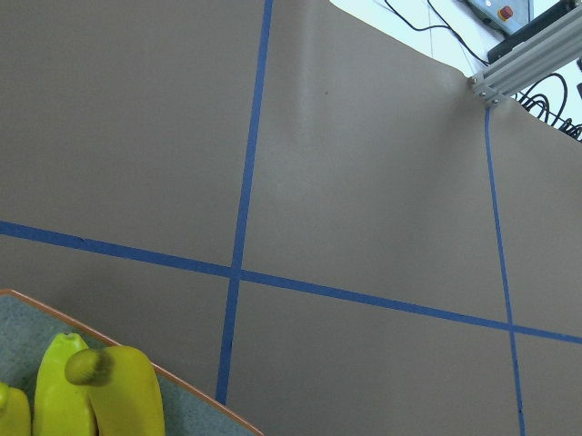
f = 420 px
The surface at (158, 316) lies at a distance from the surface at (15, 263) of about 11.2cm.
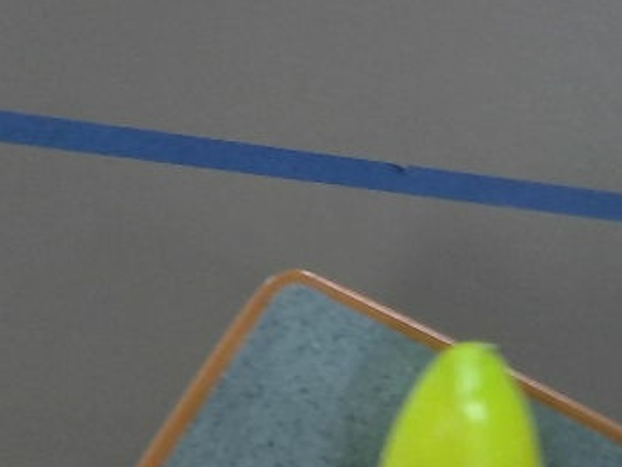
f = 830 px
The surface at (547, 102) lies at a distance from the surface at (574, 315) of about 7.5cm.
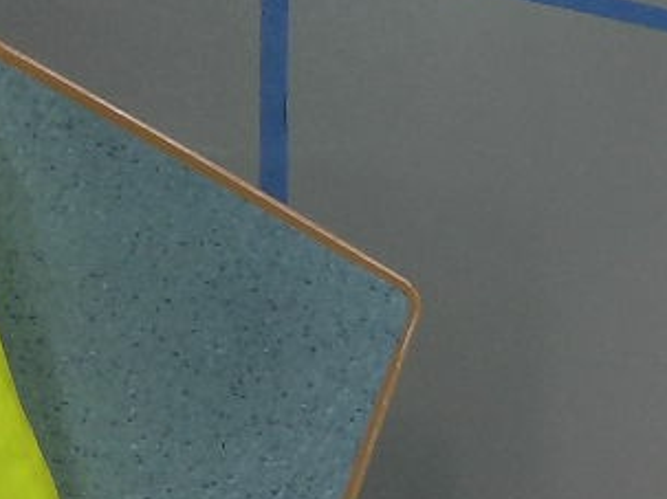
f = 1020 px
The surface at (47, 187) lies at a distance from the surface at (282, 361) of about 7.6cm.
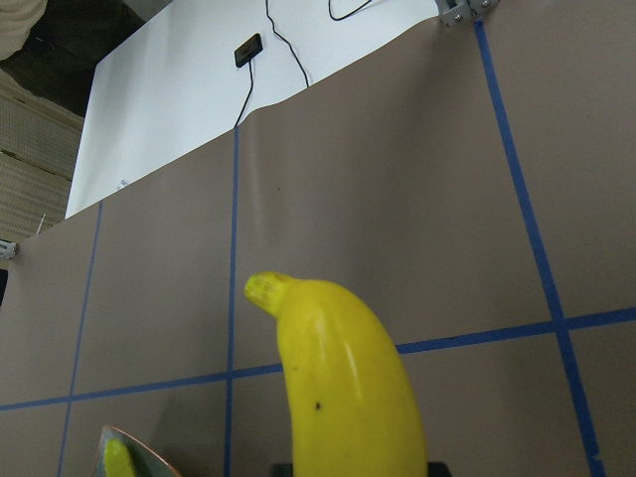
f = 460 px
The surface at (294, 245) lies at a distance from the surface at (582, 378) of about 35.3cm.
